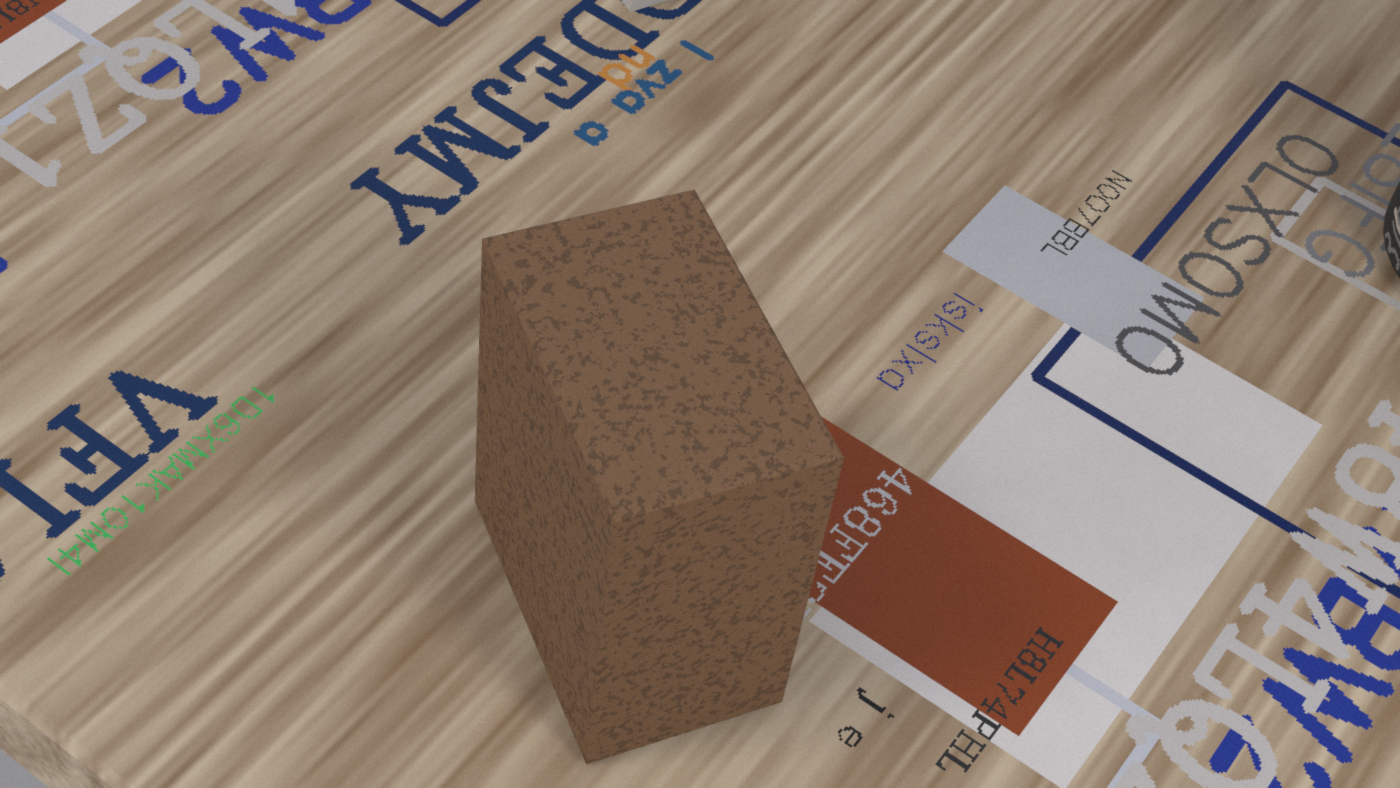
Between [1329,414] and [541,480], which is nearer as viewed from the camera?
[541,480]

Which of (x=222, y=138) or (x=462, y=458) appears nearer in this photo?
(x=462, y=458)

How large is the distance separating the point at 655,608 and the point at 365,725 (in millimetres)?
72

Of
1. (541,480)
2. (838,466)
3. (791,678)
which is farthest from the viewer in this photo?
(791,678)

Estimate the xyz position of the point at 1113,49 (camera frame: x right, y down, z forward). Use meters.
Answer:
(0.108, -0.090, 0.551)

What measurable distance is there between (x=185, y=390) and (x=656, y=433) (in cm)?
14.3

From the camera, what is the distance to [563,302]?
36.8 cm

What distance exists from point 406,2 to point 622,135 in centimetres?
7.0

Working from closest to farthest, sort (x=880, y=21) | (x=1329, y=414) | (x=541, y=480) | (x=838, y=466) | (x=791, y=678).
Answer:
1. (x=838, y=466)
2. (x=541, y=480)
3. (x=791, y=678)
4. (x=1329, y=414)
5. (x=880, y=21)

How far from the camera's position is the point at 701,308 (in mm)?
371

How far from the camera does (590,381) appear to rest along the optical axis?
35.8cm

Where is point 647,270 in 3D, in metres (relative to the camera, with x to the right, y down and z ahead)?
(-0.009, -0.022, 0.375)

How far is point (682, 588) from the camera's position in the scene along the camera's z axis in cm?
36.6

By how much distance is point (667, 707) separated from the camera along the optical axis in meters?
0.40

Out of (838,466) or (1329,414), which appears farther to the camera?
(1329,414)

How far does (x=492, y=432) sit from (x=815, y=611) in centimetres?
7.8

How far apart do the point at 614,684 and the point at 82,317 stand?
15.8 cm

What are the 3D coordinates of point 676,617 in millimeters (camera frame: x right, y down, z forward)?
(-4, 40, 373)

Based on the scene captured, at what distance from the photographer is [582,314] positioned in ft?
1.20

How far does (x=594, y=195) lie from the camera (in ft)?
1.64

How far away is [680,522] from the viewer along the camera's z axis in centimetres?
34.9

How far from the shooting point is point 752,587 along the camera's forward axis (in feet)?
1.23

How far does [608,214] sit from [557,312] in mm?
26
